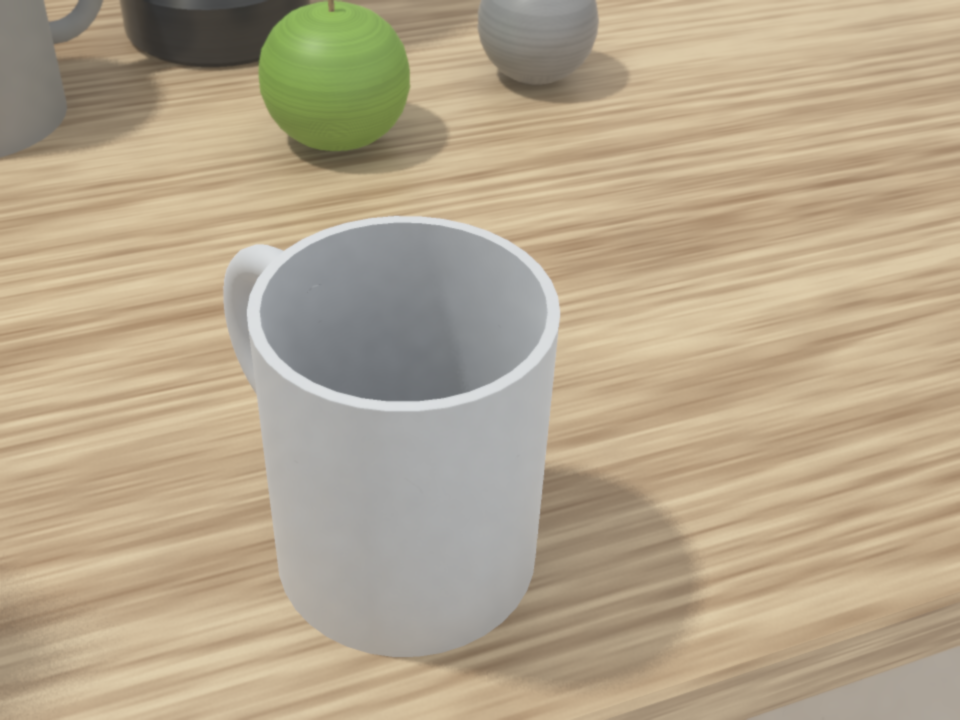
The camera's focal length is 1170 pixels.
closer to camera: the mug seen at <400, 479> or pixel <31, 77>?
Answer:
The mug seen at <400, 479>.
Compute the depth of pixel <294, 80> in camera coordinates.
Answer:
46.8cm.
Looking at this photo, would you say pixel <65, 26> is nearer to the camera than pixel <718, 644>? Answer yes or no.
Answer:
No.
